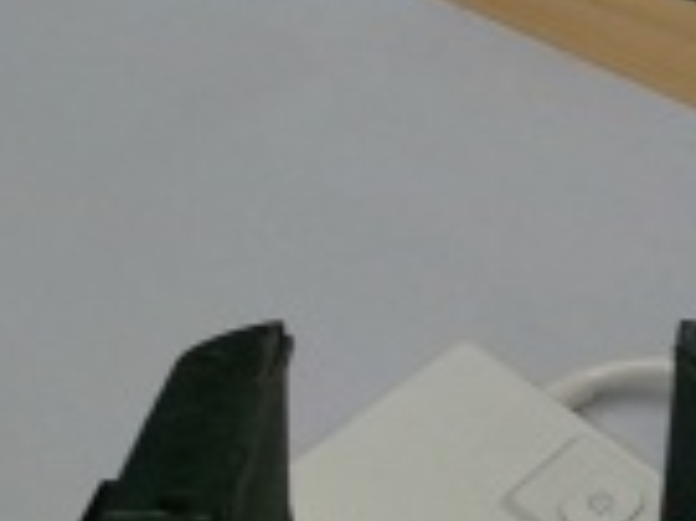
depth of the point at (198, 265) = 35.2 cm
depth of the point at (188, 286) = 34.5 cm
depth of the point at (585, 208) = 36.0 cm
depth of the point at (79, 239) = 36.6 cm
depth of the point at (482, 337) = 32.1 cm
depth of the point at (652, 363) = 29.2 cm
